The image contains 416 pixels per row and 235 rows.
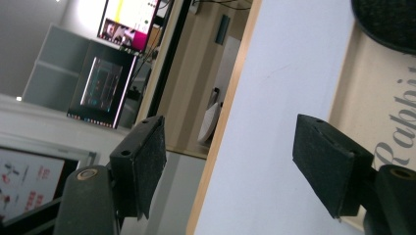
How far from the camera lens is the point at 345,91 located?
0.601 ft

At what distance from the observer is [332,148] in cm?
7.4

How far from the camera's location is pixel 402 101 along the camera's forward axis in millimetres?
147

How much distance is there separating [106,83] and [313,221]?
1.622m

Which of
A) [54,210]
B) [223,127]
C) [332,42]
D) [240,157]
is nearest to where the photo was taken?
[54,210]

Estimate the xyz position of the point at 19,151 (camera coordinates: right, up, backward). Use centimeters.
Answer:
(-104.4, -18.6, -116.5)

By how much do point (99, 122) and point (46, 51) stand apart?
726mm

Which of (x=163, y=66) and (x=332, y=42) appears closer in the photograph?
(x=332, y=42)

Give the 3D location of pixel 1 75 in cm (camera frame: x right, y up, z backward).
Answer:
(-239.1, 49.4, -244.8)

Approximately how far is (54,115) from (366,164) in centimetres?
178.1

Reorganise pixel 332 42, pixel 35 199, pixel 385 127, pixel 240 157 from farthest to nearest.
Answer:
pixel 35 199 → pixel 240 157 → pixel 332 42 → pixel 385 127

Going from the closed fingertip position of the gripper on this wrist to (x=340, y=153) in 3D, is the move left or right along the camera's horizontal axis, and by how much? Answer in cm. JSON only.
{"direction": "right", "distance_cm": 3.4}

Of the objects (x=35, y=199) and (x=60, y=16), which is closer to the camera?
(x=35, y=199)

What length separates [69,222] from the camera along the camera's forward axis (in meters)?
0.049

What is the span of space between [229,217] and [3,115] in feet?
4.734

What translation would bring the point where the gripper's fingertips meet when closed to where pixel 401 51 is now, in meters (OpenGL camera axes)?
(0.114, 0.050, -0.022)

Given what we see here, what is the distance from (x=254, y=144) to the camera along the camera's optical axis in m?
0.300

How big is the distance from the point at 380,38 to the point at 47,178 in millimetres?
1538

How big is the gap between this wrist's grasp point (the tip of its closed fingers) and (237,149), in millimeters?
232

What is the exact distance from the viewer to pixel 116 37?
4.992ft

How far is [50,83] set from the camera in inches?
65.80

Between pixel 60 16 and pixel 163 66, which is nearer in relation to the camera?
pixel 163 66

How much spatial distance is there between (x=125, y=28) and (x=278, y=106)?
1.559 meters

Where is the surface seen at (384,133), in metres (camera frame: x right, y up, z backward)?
(0.126, -0.012, -0.152)

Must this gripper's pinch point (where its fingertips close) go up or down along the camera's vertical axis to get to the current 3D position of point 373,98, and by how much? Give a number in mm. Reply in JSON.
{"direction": "up", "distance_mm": 22}

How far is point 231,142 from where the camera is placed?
14.30 inches

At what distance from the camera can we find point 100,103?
153.8cm
